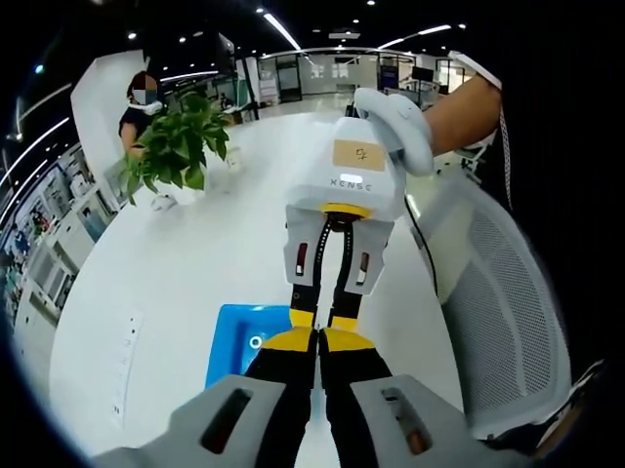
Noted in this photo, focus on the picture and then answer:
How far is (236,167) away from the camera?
0.698 meters

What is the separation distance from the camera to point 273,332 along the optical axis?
281mm

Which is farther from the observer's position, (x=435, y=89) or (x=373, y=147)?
(x=435, y=89)

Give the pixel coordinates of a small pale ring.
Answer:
(255, 341)

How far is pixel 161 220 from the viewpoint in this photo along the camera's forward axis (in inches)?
21.24

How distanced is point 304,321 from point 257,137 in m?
1.118

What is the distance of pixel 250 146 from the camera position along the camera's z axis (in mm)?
927

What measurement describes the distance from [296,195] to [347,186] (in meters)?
0.027

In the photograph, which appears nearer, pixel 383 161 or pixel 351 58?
pixel 383 161

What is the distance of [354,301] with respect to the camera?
0.160 m

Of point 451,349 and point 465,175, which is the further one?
point 465,175

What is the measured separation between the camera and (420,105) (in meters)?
3.824

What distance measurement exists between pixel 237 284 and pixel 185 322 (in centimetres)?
13.0

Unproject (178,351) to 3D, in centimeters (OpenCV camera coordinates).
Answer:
(-23.7, 20.1, 25.1)

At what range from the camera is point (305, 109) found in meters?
3.943

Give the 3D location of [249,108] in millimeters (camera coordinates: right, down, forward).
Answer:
(-564, -1063, 1440)

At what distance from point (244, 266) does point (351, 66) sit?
602.3 cm

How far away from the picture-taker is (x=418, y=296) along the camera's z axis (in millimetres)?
303
